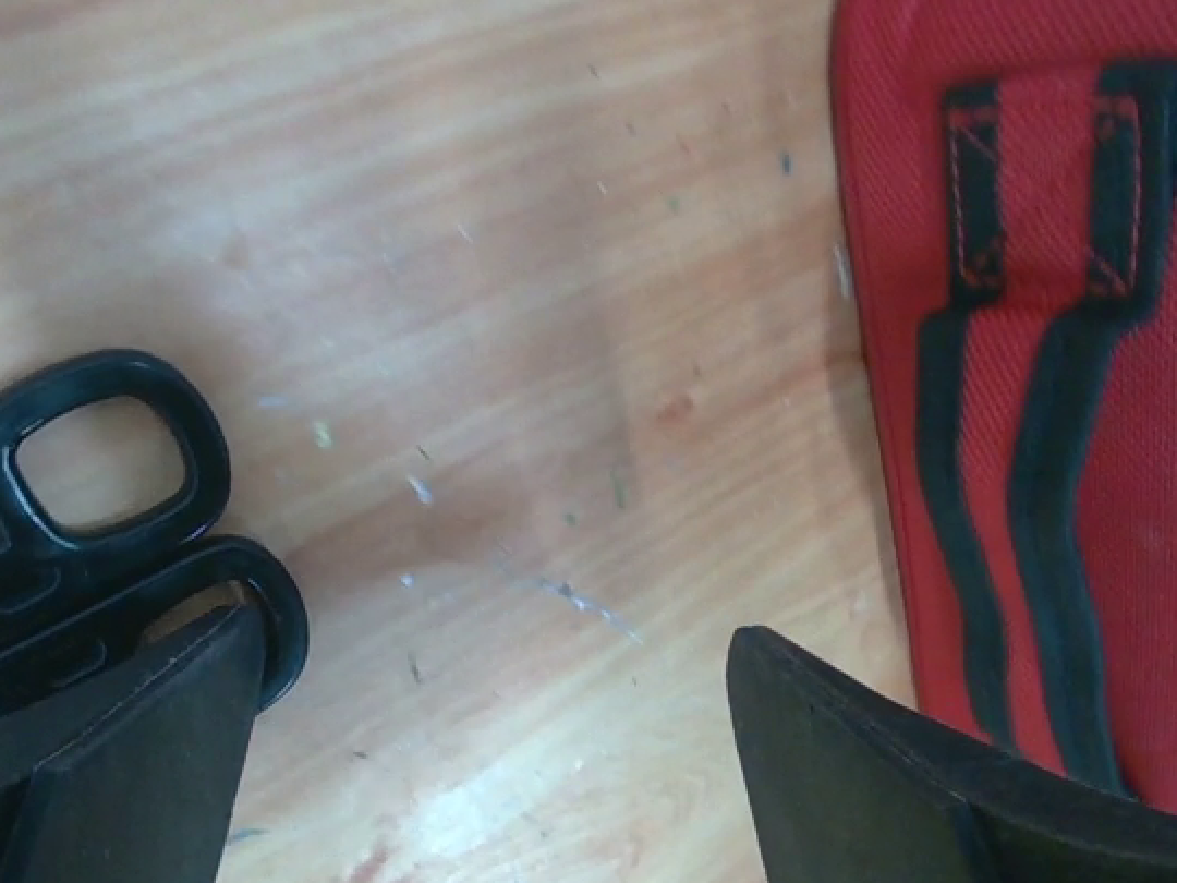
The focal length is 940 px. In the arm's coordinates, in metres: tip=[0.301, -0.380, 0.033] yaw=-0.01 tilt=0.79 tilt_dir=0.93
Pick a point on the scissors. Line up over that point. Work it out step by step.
Scissors: at (29, 613)
Where the gripper would land: (425, 591)
Error right in the picture ≈ -0.063 m
Error up in the picture ≈ 0.008 m, after correcting for the viewing angle (in raw pixels, the point is below the landing spot)
Picture right, in the arm's axes = (cos(yaw), sin(yaw)) = (cos(-0.01), sin(-0.01)) = (1.000, -0.010)
Picture up, in the arm's axes = (-sin(yaw), cos(yaw)) = (0.010, 1.000)
Move = error right × picture right + error up × picture up = -0.063 × (1.000, -0.010) + 0.008 × (0.010, 1.000) = (-0.063, 0.009) m
Goal = tip + move = (0.301, -0.380) + (-0.063, 0.009) = (0.238, -0.371) m
Distance to move = √((-0.063)² + 0.009²) = 0.064 m
Already lined up (within 0.02 m)? 0.064 ≥ 0.02, so no
